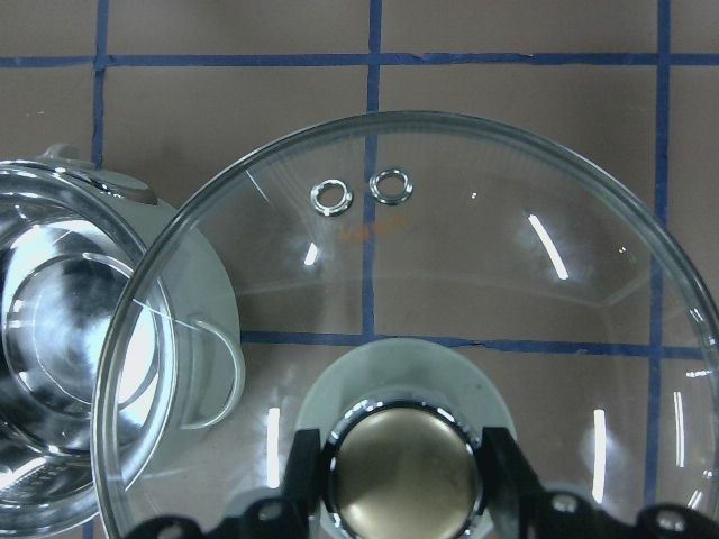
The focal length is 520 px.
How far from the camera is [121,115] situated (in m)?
0.457

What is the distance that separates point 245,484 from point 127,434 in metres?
0.090

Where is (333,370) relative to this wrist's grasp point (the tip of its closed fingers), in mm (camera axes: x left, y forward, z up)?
(21, 6, 26)

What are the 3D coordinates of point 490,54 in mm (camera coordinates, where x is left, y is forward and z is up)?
(-106, 430, 177)

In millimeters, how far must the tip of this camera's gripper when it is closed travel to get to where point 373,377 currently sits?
26

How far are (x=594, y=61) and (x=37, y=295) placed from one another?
19.10 inches

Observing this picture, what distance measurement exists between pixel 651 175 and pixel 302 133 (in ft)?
1.102

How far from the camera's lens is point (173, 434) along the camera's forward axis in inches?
13.35

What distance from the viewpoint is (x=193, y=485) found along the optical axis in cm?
34.7

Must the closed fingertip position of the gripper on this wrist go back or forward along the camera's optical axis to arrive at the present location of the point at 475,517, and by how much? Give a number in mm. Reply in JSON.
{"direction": "back", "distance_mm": 24}

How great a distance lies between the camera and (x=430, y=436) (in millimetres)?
139

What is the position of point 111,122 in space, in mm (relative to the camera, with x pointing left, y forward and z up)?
(219, 458, 129)

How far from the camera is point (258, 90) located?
1.465 feet

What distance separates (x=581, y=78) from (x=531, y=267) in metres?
0.163

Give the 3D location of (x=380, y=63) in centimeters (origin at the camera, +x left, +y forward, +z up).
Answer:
(-1.5, 43.8, 17.3)

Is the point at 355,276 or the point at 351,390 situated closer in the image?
the point at 351,390

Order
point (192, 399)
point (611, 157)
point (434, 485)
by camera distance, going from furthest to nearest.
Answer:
1. point (611, 157)
2. point (192, 399)
3. point (434, 485)

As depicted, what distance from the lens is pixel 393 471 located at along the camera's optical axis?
0.138m

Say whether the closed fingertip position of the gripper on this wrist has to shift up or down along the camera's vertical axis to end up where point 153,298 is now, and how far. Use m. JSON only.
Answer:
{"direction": "up", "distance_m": 0.046}

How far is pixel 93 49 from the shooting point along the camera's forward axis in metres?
0.459

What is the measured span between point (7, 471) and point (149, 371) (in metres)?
0.127

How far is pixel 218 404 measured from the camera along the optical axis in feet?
1.176

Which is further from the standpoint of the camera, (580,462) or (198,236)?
(580,462)

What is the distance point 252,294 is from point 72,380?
157 mm

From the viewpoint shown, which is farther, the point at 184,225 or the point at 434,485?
the point at 184,225

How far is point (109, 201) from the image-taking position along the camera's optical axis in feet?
1.090

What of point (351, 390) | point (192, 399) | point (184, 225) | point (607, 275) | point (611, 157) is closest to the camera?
point (351, 390)
